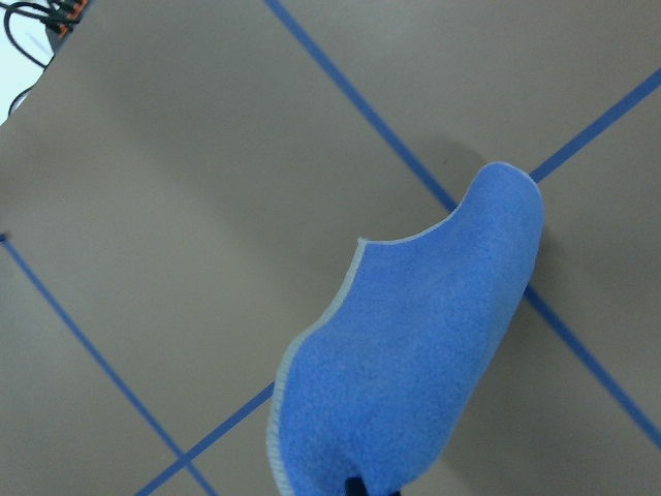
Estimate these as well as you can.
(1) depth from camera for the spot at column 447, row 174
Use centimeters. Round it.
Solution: Approx. 40 cm.
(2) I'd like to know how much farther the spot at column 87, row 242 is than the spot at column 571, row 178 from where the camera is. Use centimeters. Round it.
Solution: Approx. 13 cm.
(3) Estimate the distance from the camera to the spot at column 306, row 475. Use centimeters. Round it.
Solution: Approx. 16 cm.
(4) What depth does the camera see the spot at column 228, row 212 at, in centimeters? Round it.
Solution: Approx. 46 cm.
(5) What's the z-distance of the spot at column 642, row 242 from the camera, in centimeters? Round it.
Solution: Approx. 37 cm.
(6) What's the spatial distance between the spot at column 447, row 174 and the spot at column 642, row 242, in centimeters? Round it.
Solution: Approx. 16 cm.
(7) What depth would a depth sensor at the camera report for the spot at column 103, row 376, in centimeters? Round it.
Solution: Approx. 53 cm.
